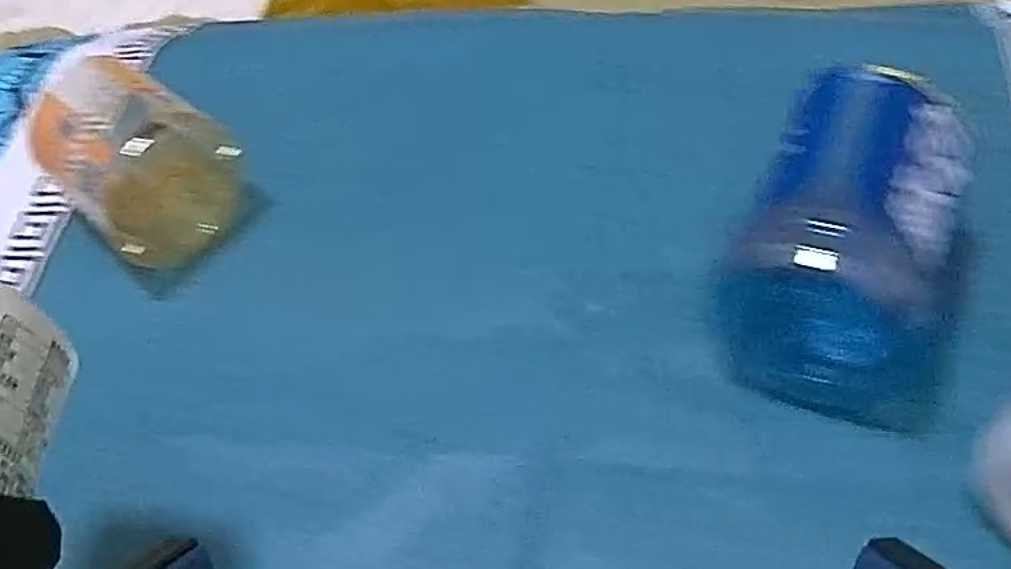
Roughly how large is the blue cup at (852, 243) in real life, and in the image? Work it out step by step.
True size ≈ 10.7 cm
Edge pixels: (808, 411), (898, 70)
Size in pixels = √((898 - 808)² + (411 - 70)²) = 353 px
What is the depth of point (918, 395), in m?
0.289
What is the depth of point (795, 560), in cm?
26.6
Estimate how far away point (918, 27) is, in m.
0.388
